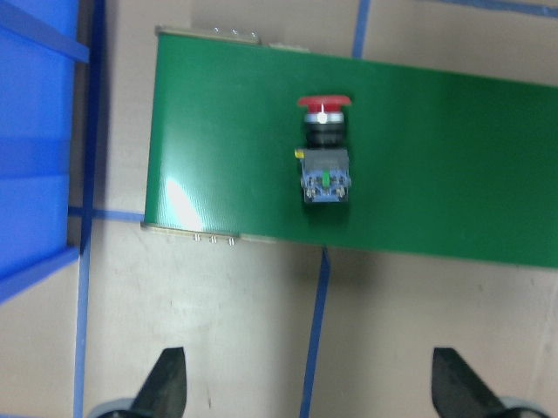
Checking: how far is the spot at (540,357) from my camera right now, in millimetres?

approx. 428 mm

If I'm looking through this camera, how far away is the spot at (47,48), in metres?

approx. 0.317 m

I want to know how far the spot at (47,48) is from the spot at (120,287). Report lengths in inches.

approx. 9.0 in

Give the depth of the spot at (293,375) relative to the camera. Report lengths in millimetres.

approx. 428 mm

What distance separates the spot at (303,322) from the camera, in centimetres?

approx. 41.9 cm

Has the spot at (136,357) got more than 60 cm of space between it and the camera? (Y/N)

N

